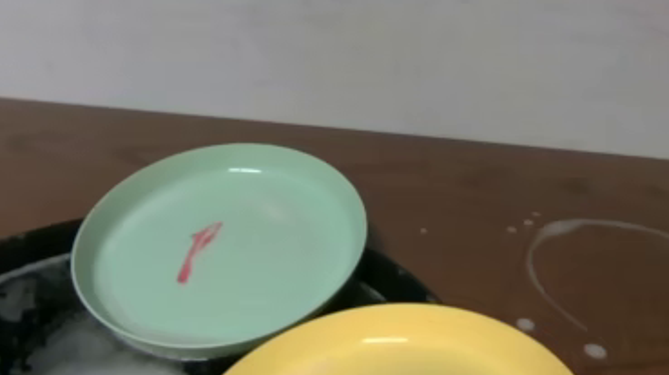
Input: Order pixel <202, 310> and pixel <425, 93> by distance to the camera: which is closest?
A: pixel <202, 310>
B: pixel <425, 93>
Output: A
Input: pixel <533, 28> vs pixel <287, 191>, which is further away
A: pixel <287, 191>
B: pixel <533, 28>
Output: B
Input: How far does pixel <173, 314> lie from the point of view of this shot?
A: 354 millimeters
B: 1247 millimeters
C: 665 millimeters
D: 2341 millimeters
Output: A
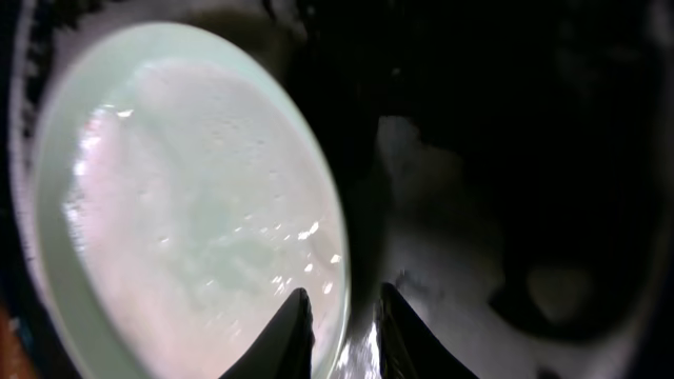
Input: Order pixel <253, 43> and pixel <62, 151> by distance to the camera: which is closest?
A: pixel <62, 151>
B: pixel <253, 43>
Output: B
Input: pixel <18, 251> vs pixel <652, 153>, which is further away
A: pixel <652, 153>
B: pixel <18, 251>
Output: B
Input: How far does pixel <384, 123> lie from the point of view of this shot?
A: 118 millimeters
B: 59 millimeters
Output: A
